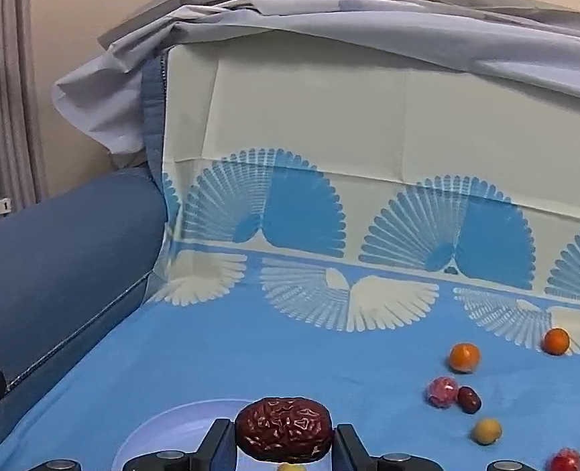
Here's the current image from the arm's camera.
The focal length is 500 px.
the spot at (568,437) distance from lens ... 0.43 meters
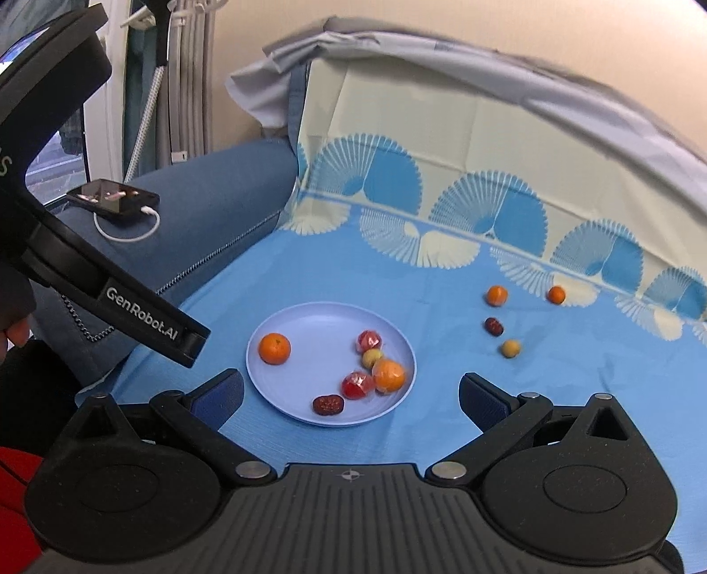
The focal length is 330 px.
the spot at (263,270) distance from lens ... 0.55 meters
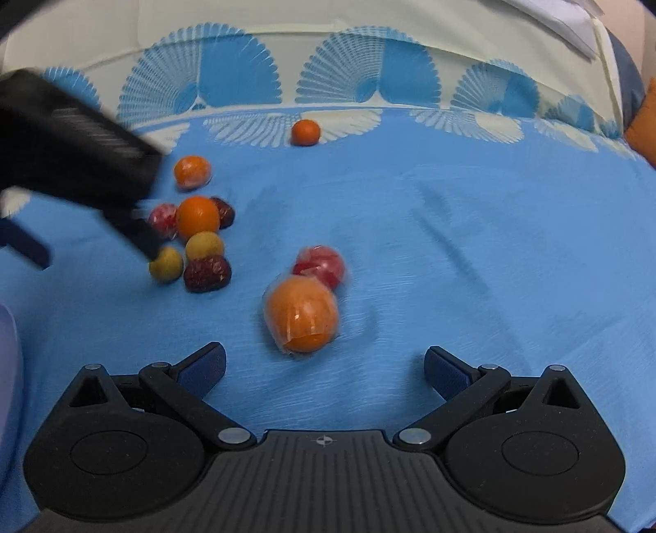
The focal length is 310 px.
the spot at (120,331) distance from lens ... 0.16 meters
